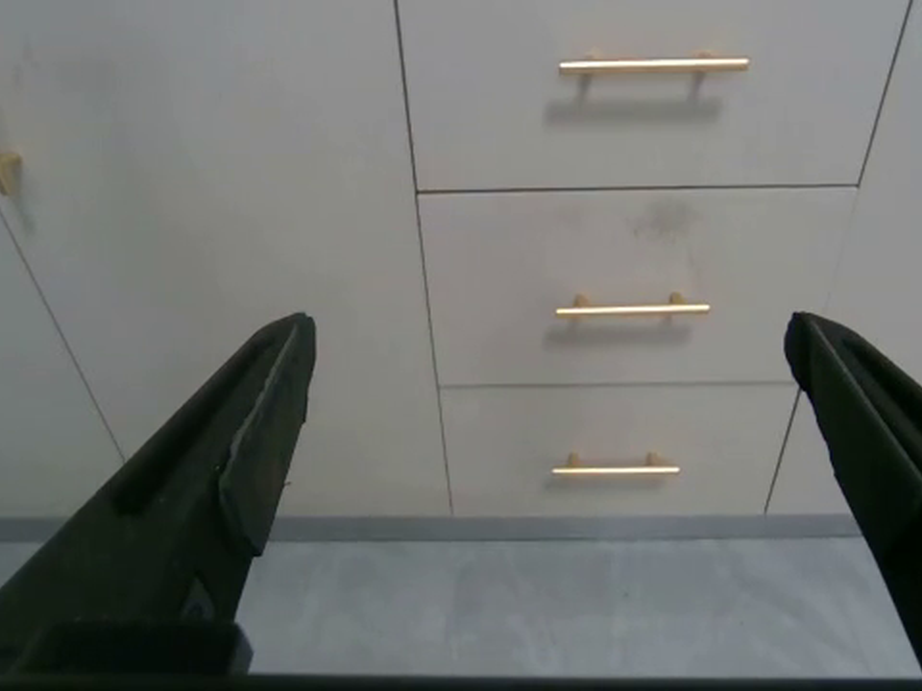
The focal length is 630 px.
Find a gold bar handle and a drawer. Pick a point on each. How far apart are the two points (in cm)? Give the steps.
Gold bar handle: pixel (581, 309), depth ≈ 61.7 cm
Drawer: pixel (521, 127), depth ≈ 52.4 cm
Difference across the image ≈ 16.0 cm
Depth difference = 61.7 - 52.4 = 9.3 cm
Straight-line distance = √(difference across the image² + depth difference²) = √(16.0² + 9.3²) = 18.5 cm
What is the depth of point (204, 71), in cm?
50.2
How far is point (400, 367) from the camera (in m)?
0.668
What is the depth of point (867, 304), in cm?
62.7
